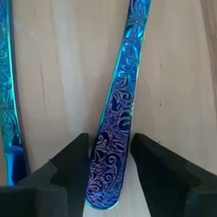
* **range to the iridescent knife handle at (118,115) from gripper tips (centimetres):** 2
